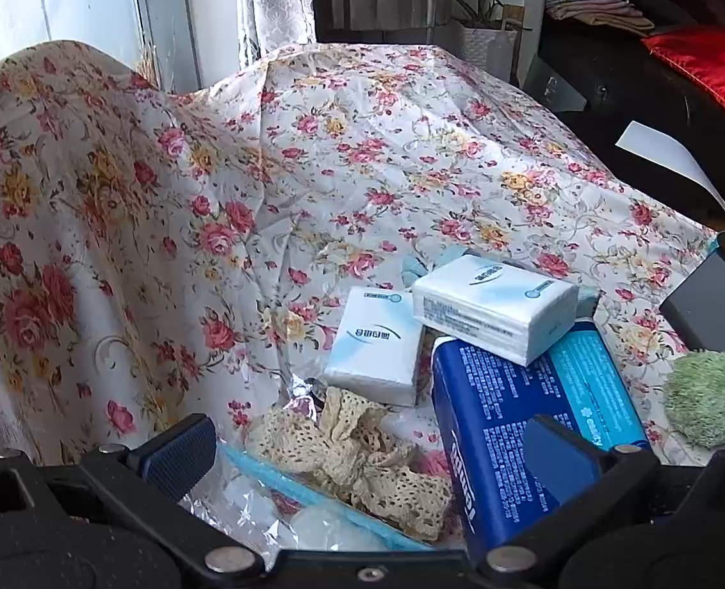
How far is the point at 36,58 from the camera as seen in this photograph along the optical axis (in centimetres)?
23.7

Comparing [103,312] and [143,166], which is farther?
[143,166]

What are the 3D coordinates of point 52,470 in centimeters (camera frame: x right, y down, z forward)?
(-6.5, 3.6, 8.0)

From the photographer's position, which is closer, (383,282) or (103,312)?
(103,312)

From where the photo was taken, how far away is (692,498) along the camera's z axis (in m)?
0.065

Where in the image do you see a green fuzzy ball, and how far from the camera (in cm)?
[708, 399], 21.5 cm

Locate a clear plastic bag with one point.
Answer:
(266, 505)

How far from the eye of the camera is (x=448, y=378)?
0.740ft

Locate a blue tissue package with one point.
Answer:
[522,422]

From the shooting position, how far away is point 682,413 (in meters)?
0.228

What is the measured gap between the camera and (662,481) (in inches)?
3.05

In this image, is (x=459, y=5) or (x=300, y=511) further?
(x=459, y=5)

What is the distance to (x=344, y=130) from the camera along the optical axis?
1.644 ft

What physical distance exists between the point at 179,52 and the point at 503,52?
2.673 feet

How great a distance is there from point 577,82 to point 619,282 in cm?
76.4

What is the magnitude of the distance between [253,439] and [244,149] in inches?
10.84

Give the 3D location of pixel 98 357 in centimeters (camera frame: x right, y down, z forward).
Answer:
(-12.8, 3.0, 20.6)

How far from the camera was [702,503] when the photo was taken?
63mm

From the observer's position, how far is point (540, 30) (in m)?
1.020

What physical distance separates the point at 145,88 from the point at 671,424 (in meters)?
0.471
